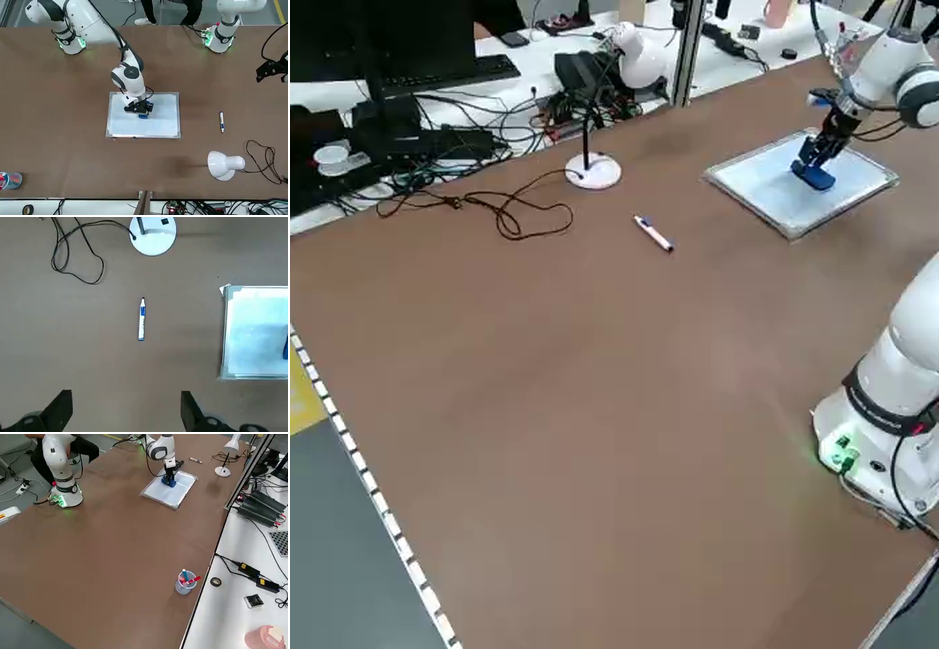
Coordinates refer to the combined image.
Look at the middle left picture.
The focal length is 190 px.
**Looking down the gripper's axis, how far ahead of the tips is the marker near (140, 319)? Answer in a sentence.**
The forward distance from the fingertips along the tool axis to the marker near (140, 319) is 434mm.

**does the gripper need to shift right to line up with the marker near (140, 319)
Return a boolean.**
True

